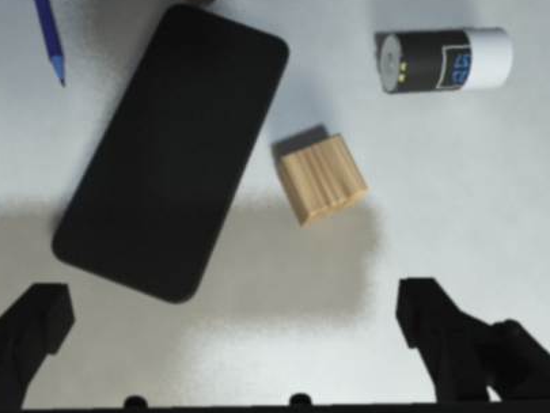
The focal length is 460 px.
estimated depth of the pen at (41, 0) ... 253 mm
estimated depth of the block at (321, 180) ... 218 mm
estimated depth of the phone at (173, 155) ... 240 mm
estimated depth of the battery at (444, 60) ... 238 mm
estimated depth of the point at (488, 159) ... 262 mm
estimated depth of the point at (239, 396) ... 225 mm
